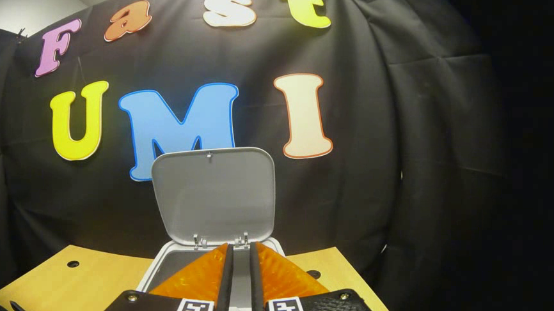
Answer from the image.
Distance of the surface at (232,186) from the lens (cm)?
30.4 centimetres

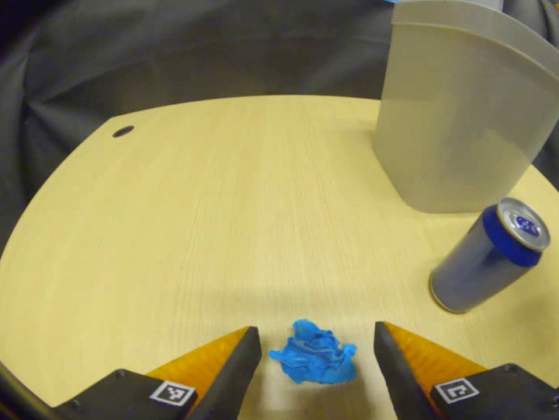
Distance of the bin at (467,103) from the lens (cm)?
15.3 centimetres

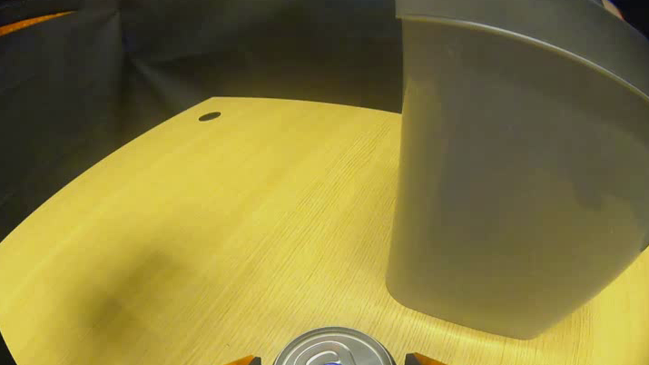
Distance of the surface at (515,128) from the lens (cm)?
10.8 centimetres

